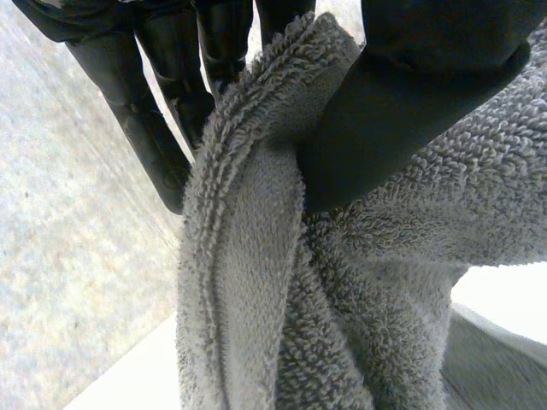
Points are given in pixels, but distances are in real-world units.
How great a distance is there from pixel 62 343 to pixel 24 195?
251 mm

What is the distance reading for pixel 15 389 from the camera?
519mm

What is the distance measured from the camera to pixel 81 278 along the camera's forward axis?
56.6 cm

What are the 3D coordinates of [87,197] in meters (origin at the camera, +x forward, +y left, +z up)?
(0.572, 0.320, 0.017)

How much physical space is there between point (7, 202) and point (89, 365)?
0.299 meters

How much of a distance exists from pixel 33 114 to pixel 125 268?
29.4 centimetres

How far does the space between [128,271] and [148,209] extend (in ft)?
0.381

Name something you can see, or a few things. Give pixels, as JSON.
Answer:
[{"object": "towel", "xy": [256, 283]}]

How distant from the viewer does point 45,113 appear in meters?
0.545

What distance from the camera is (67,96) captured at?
56.0 cm

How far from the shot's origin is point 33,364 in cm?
53.1

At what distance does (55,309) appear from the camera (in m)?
0.546

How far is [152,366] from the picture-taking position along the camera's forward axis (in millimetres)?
509

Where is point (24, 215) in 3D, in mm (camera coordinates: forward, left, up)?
(529, 398, -12)

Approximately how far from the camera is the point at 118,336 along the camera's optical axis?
59.1 cm
